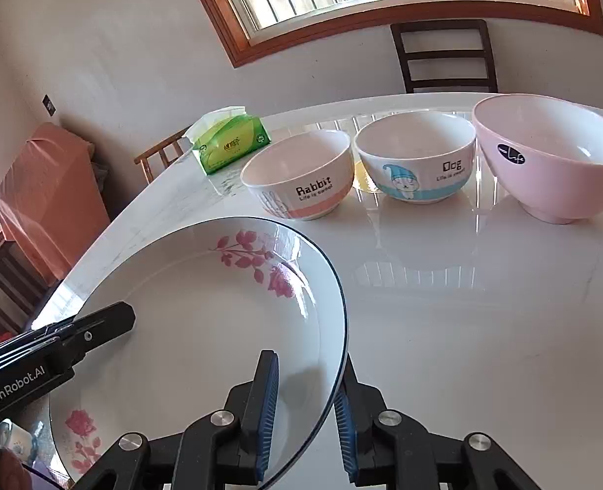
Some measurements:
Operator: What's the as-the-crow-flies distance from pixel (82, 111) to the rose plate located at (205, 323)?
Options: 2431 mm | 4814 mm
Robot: 2431 mm
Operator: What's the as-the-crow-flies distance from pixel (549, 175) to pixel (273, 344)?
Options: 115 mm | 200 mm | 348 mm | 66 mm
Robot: 200 mm
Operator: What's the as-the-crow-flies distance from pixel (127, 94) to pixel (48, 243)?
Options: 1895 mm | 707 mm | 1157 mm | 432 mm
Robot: 1157 mm
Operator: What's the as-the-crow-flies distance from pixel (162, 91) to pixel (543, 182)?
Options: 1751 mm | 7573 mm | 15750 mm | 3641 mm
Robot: 1751 mm
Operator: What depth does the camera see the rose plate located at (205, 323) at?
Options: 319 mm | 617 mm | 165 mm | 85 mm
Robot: 165 mm
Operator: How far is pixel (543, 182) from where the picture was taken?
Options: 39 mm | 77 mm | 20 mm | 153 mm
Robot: 153 mm
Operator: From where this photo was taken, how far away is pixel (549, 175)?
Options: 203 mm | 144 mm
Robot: 144 mm
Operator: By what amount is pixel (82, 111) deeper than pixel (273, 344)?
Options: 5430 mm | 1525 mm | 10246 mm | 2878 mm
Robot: 1525 mm
